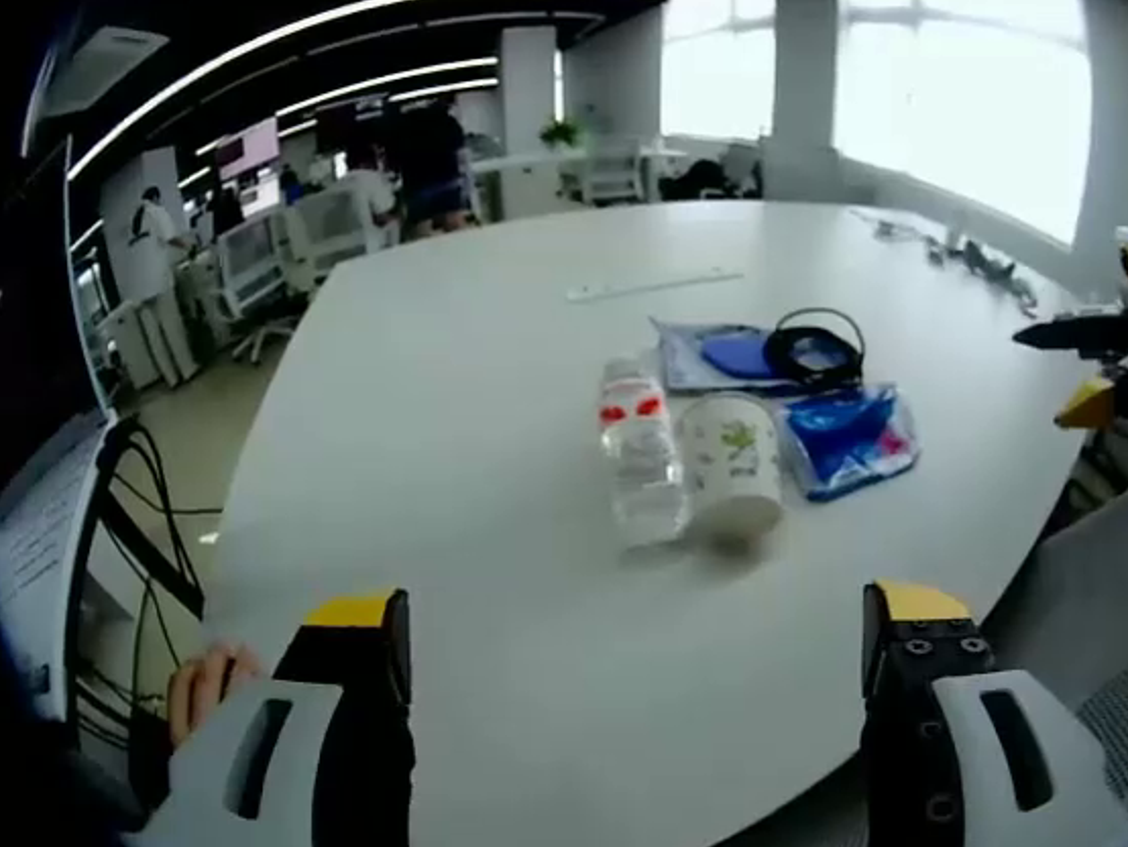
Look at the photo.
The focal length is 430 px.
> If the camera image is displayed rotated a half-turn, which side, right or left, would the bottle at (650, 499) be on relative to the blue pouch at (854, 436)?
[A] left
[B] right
[B]
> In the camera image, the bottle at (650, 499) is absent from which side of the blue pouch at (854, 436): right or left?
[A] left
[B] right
[B]
